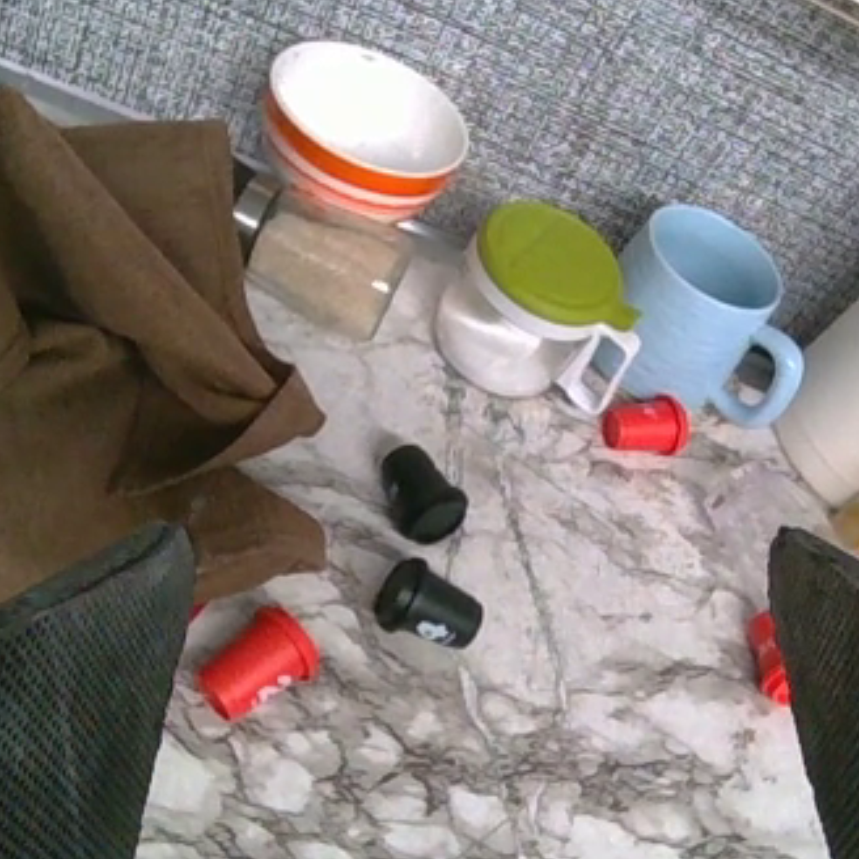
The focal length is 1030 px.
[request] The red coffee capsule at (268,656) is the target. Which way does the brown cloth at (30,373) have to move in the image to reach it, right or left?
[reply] right
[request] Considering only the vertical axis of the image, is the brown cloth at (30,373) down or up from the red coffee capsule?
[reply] up
